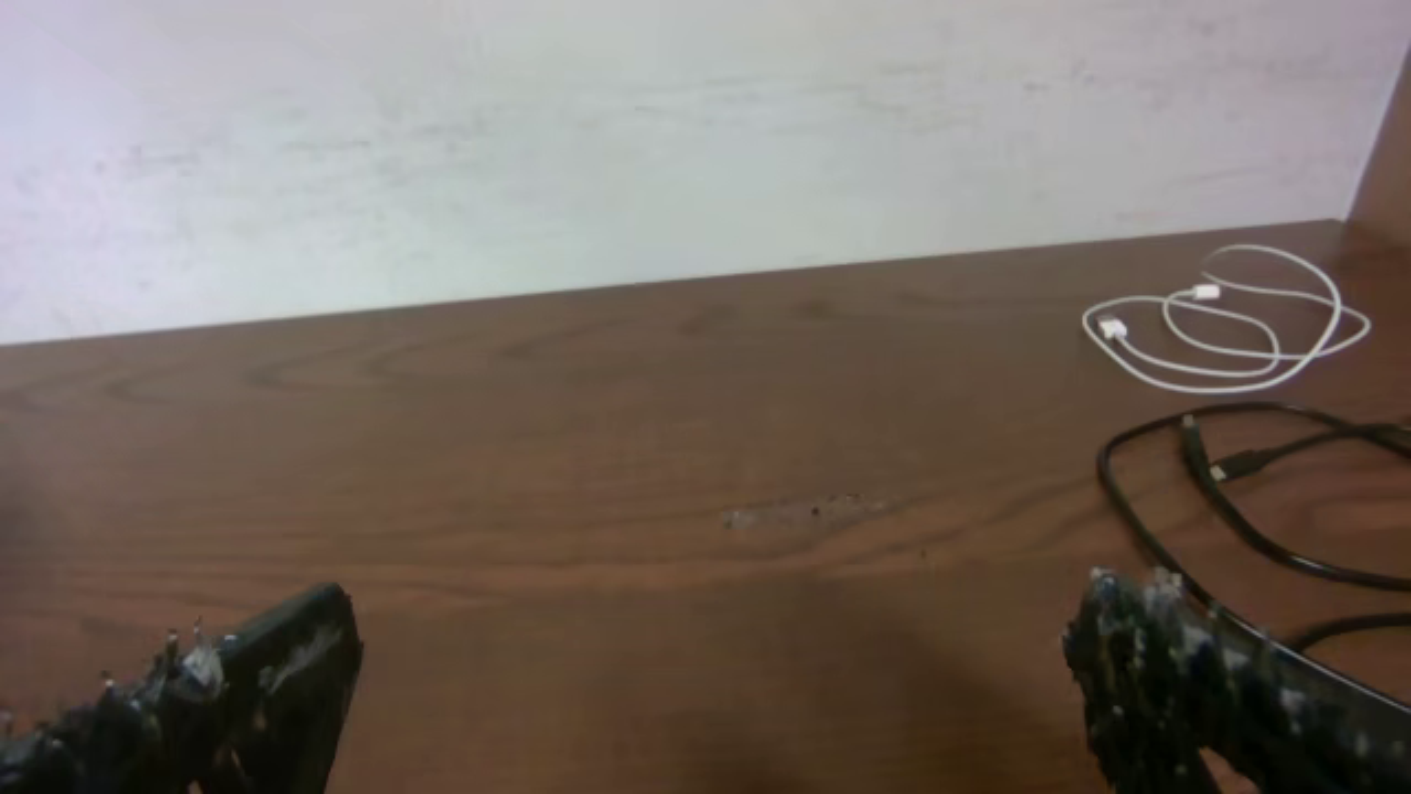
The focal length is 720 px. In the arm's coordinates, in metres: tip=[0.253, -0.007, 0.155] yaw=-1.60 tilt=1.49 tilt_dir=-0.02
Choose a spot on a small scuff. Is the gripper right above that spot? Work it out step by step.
Small scuff: at (805, 512)
Spot straight below the gripper: below the picture
Error right in the picture ≈ 0.035 m
Error up in the picture ≈ 0.215 m
Picture right, in the arm's axes = (cos(yaw), sin(yaw)) = (cos(-1.60), sin(-1.60)) = (-0.029, -1.000)
Picture up, in the arm's axes = (-sin(yaw), cos(yaw)) = (1.000, -0.029)
Move = error right × picture right + error up × picture up = 0.035 × (-0.029, -1.000) + 0.215 × (1.000, -0.029) = (0.214, -0.041) m
Goal = tip + move = (0.253, -0.007) + (0.214, -0.041) = (0.467, -0.048) m
Length of the move = √(0.214² + (-0.041)²) = 0.218 m
Lined up (within 0.02 m)? 0.218 ≥ 0.02, so no
